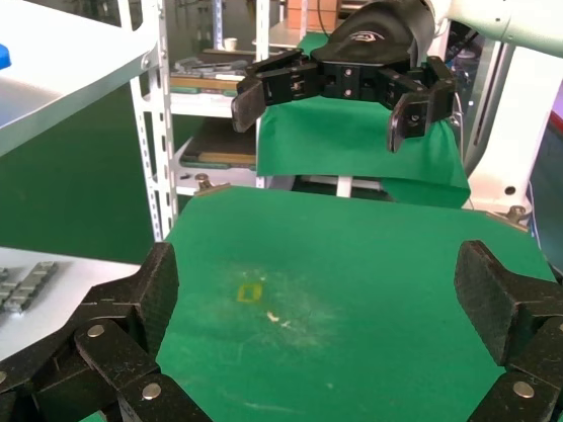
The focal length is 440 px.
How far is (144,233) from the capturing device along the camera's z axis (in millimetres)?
1953

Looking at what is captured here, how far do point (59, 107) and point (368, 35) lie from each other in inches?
10.40

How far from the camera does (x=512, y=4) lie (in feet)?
1.605

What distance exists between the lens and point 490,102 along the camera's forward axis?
1621 mm

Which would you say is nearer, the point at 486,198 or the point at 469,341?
the point at 469,341

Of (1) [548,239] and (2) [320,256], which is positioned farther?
(1) [548,239]

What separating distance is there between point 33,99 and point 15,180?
217.1 cm

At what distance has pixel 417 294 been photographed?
0.571 metres

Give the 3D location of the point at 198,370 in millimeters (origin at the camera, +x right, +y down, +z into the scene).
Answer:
(-86, 167, 454)

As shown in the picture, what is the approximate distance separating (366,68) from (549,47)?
338 millimetres

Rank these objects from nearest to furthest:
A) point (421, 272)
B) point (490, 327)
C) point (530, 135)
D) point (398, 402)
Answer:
point (490, 327), point (398, 402), point (421, 272), point (530, 135)

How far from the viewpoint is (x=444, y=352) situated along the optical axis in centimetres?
49.2

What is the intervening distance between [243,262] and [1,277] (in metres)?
0.385

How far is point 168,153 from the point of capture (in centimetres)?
63.3

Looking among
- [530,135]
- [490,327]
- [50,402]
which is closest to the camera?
[50,402]

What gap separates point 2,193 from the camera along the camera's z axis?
2.151 m

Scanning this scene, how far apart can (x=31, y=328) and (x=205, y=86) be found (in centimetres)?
117.0

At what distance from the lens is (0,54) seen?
0.312m

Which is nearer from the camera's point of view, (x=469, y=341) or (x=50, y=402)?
(x=50, y=402)

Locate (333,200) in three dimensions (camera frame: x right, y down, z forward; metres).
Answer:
(0.090, -0.017, 0.759)

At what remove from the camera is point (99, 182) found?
2.297m

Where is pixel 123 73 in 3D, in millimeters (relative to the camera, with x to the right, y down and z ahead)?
(-172, -149, 483)

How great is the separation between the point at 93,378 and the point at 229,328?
416 millimetres
